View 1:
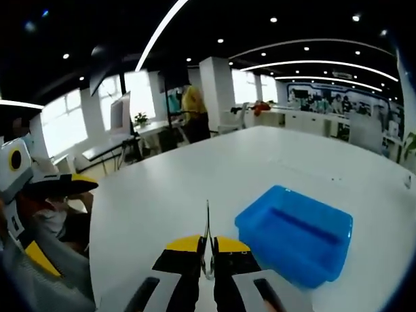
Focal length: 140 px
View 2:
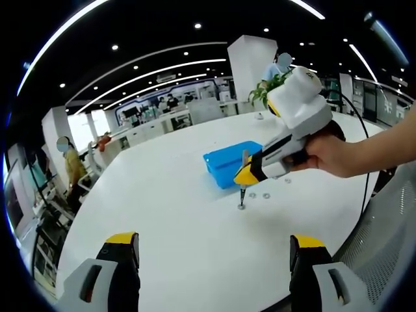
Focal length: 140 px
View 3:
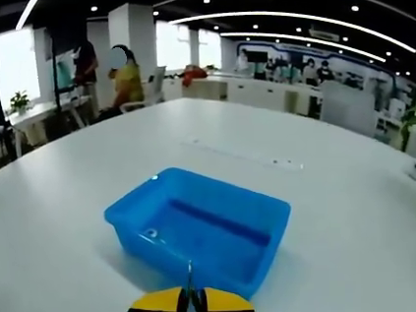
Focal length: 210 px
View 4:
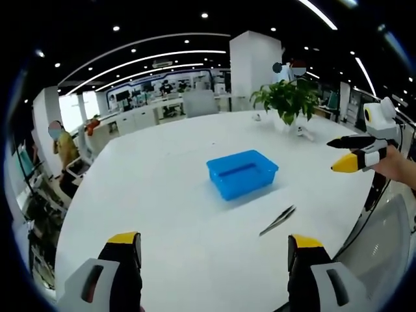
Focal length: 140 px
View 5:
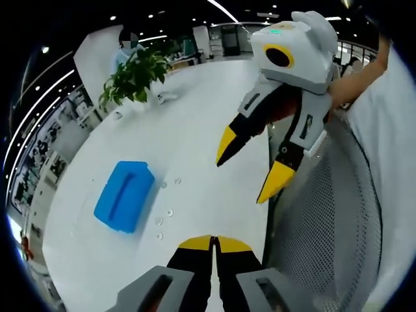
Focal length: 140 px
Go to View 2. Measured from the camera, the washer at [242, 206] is 26.9cm away.
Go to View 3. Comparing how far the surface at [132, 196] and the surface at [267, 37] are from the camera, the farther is the surface at [267, 37].
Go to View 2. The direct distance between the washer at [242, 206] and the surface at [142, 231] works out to 22.5cm.
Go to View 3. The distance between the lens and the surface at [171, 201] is 27.6cm.
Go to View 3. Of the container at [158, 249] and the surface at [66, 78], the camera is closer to the container at [158, 249].
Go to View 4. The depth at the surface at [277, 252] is 20.6cm.
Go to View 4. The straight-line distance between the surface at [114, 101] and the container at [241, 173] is 574.0cm.
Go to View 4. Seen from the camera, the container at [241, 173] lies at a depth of 41.0cm.
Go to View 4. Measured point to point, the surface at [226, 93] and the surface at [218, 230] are 365.0cm apart.
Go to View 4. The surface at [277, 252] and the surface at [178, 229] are 20.7cm apart.
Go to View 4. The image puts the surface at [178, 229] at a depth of 26.6cm.
